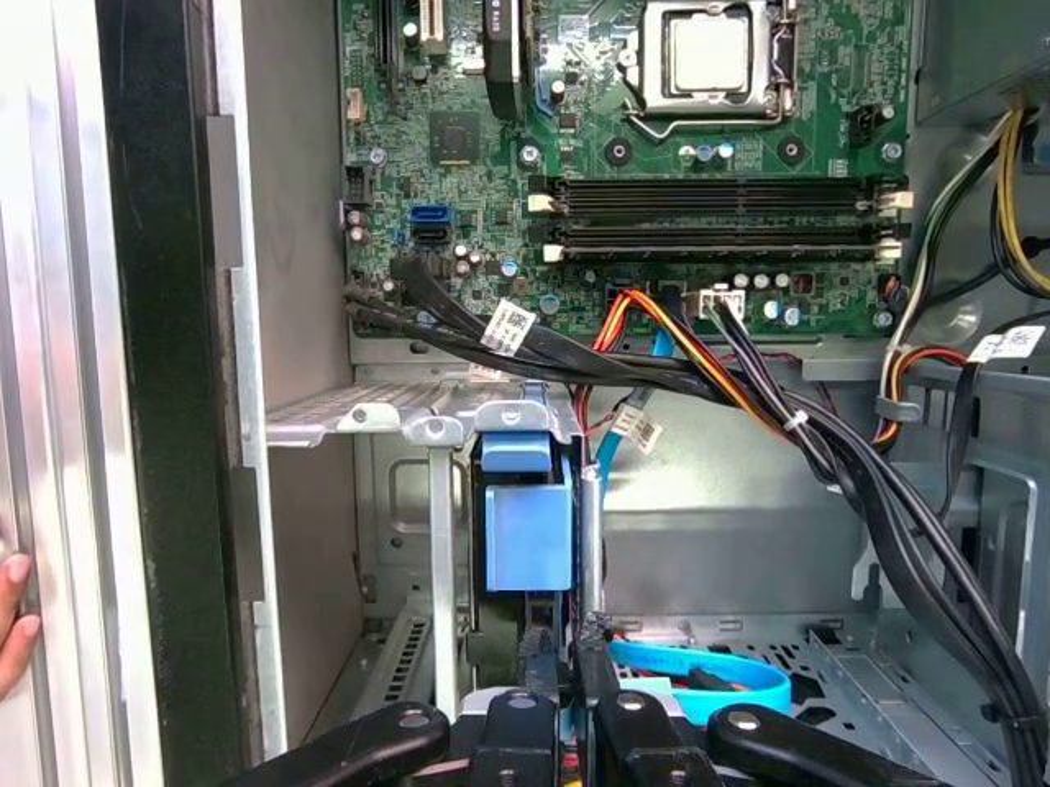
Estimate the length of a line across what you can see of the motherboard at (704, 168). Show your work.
Physical size ≈ 24.2 cm
Edges: (345, 168), (903, 168)
Apparent size = 903 - 345 = 558 px
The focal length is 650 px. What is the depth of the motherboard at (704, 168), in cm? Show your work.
Depth = focal length * physical size / apparent size = 650 * 24.2 / 558 = 28.2 cm
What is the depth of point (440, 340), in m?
0.236
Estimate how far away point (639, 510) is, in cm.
32.0
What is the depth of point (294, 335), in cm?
22.8
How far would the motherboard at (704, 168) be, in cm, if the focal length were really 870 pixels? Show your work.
Depth = focal length * physical size / apparent size = 870 * 24.2 / 558 = 37.7 cm
